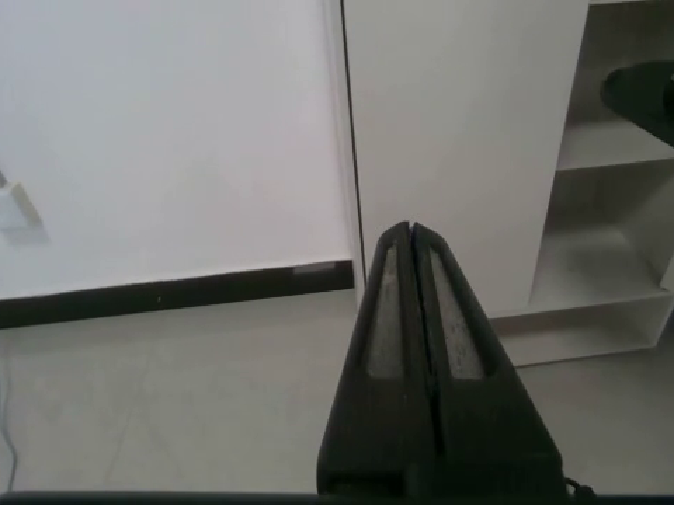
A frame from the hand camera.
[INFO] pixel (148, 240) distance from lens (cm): 84.0
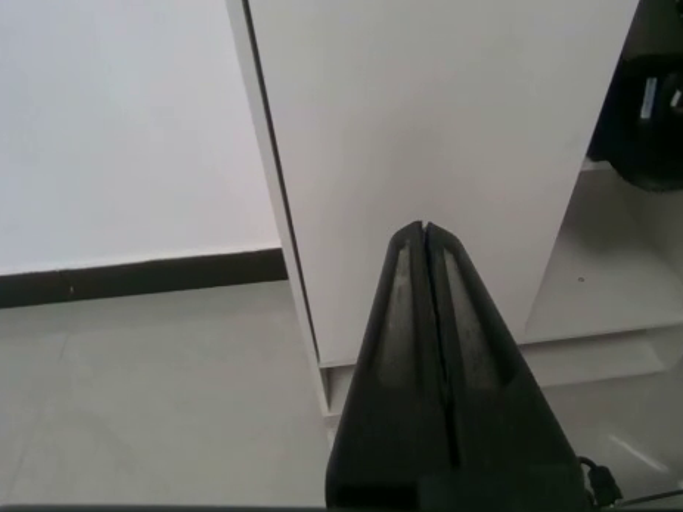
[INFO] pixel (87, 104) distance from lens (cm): 58.1
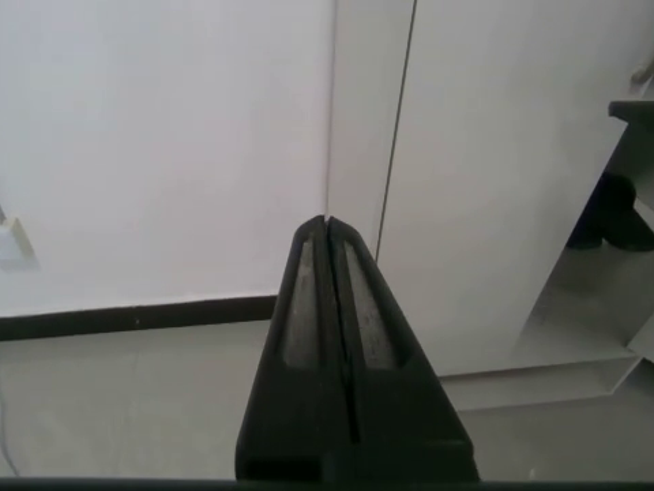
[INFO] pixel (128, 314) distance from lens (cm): 83.0
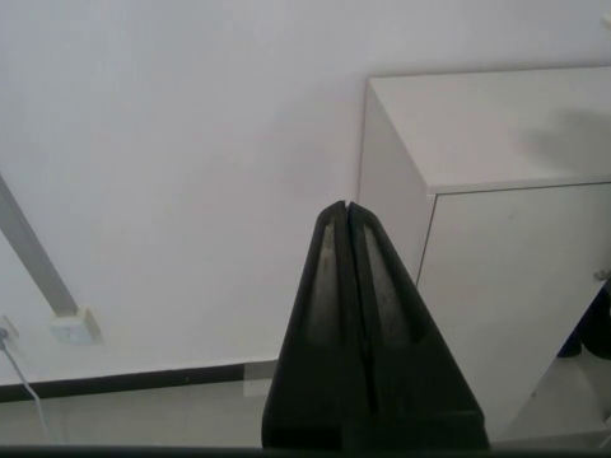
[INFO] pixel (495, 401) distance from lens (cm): 66.5
